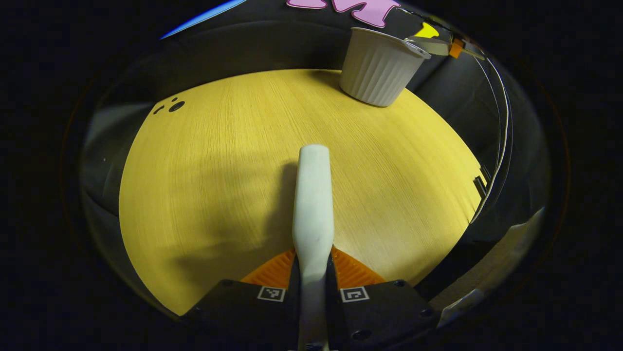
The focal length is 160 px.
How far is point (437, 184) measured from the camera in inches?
9.58

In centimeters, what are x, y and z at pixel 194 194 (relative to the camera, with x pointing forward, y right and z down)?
(16.6, -15.7, 2.5)

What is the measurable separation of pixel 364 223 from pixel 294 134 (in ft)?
0.606

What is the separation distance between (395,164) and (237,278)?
0.306 m

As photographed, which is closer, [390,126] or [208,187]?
[208,187]

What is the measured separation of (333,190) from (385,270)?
5.78 inches

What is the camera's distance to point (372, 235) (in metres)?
0.179

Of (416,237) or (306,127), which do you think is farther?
(306,127)

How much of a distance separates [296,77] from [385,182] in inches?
16.11

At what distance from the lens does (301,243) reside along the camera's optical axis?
0.114 meters

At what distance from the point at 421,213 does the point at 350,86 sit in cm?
35.6

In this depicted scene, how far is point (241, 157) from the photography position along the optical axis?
8.14 inches

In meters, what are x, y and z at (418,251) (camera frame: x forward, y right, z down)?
(0.172, 0.164, 0.127)

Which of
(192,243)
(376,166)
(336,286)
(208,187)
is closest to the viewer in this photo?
(336,286)

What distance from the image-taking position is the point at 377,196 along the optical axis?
8.21 inches

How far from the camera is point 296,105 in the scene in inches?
11.39

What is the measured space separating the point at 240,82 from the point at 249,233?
42.3 cm

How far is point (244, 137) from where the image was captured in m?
0.226

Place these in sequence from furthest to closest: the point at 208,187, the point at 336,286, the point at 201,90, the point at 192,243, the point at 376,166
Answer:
the point at 201,90
the point at 376,166
the point at 208,187
the point at 192,243
the point at 336,286

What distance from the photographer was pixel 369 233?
0.589 feet

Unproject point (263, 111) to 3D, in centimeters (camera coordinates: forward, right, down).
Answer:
(26.5, -9.2, -14.6)

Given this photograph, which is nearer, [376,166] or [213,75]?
[376,166]

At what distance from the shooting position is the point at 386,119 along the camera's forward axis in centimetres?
31.9
